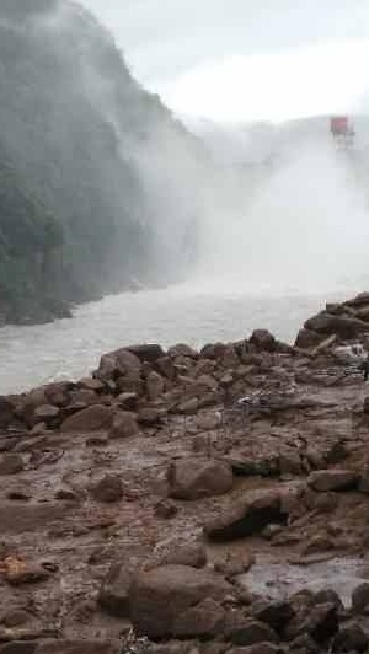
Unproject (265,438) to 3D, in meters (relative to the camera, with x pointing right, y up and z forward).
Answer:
(0.61, -0.85, 9.17)

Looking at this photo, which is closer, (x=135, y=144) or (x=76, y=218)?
(x=76, y=218)

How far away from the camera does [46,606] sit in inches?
228

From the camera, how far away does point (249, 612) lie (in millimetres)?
4731

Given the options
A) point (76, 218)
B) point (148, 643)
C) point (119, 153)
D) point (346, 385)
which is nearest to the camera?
point (148, 643)

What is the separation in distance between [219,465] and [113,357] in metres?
5.46

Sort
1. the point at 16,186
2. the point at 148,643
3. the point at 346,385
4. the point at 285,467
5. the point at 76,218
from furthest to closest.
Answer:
1. the point at 76,218
2. the point at 16,186
3. the point at 346,385
4. the point at 285,467
5. the point at 148,643

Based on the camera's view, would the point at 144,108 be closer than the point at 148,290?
No

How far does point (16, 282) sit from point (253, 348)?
2823 centimetres

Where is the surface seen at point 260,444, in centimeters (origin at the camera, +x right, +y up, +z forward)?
(56, -87, 895)

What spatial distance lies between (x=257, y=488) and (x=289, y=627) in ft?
9.38

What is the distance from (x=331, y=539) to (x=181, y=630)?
1448mm

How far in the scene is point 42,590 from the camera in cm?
611

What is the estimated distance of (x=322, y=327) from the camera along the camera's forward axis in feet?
47.5

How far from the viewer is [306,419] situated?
383 inches

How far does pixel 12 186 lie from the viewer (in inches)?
1725

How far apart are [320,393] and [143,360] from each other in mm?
2913

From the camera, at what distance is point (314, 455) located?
758 cm

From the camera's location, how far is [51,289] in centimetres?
4410

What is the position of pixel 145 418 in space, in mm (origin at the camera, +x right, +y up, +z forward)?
(-334, -792, 10422)

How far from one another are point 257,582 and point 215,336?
21.4m

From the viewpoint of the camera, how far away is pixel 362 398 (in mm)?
10368

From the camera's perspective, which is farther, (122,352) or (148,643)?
(122,352)
